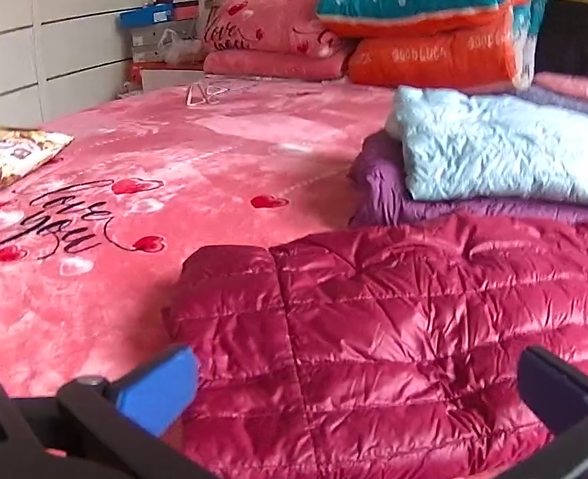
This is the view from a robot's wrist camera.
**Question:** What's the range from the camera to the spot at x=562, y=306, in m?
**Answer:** 0.371 m.

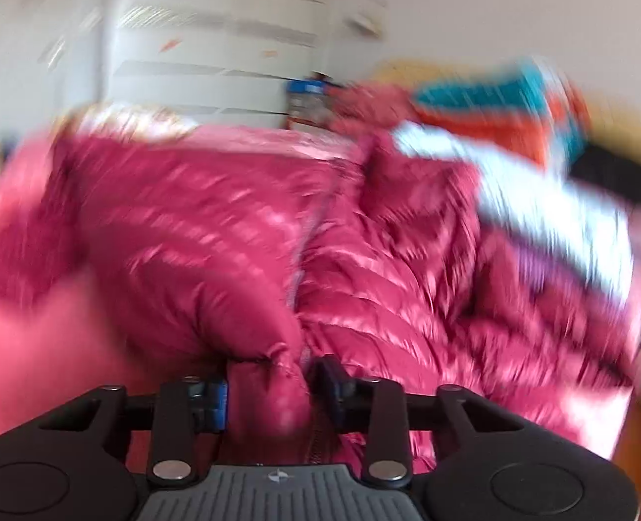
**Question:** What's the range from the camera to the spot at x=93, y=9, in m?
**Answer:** 1.668 m.

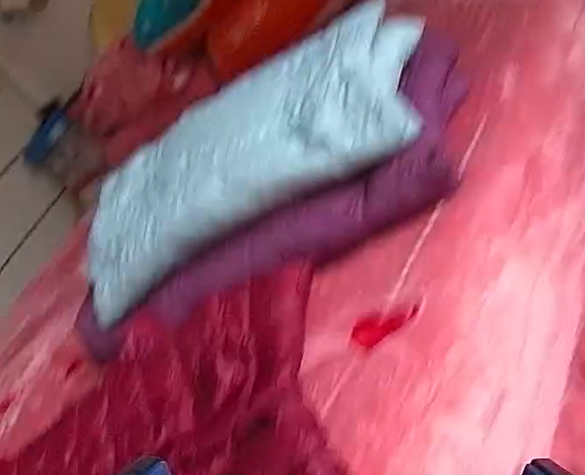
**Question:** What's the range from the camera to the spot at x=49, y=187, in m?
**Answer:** 2.866 m.

